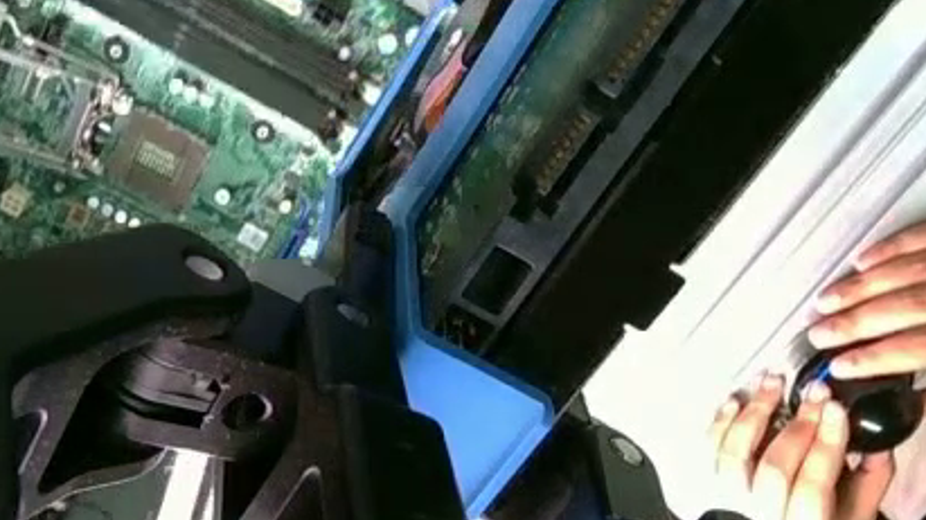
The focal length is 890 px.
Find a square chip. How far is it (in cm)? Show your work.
Pixel: (156, 158)
Opposite edges: (115, 139), (197, 181)
Apparent span = sqrt((197 - 115)**2 + (181 - 139)**2) = 92 px
True span ~ 4.3 cm
Depth = focal length * true span / apparent span = 890 * 4.3 / 92 = 41.6 cm
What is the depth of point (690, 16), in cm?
10.9
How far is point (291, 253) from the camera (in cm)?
45.6
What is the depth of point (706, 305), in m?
0.49
